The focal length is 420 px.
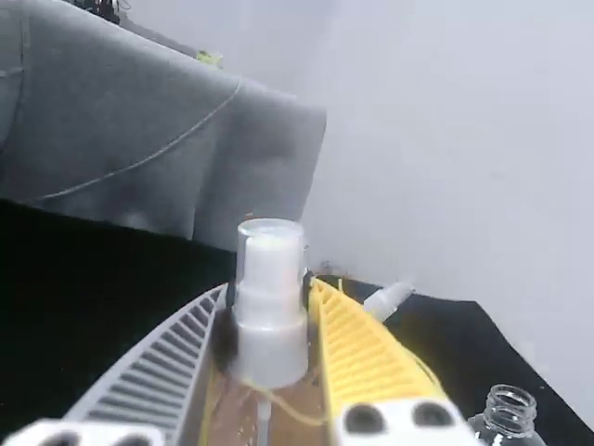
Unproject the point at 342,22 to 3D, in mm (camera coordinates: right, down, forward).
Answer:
(123, -434, 941)

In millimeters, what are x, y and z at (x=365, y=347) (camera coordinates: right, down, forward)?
(18, 30, 98)

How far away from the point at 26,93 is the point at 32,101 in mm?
11

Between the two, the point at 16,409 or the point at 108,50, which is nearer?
the point at 16,409

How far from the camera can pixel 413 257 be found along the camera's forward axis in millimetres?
818

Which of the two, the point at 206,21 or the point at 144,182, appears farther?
the point at 206,21

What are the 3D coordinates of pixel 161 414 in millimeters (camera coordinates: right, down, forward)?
(-24, 37, 80)

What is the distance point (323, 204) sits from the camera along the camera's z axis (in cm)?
95.9

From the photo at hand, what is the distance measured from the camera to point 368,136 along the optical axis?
89.1cm

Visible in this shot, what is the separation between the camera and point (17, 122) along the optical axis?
366 millimetres

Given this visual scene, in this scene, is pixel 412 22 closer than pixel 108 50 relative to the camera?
No

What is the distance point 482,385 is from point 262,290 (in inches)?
21.63

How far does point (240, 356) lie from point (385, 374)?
0.152 feet

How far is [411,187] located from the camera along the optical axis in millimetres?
826

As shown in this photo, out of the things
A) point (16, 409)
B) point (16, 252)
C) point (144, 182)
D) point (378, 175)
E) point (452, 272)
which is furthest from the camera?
point (378, 175)

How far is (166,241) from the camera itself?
504 mm

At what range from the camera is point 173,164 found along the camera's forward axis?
44.9cm

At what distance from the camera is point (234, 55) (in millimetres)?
1194

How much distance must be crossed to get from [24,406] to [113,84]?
0.254 meters

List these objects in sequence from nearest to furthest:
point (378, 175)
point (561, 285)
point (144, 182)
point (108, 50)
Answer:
point (108, 50)
point (144, 182)
point (561, 285)
point (378, 175)

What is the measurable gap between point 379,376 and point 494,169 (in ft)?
2.411

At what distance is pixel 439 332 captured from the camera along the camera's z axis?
0.630 metres

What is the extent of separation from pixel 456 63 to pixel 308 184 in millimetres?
406
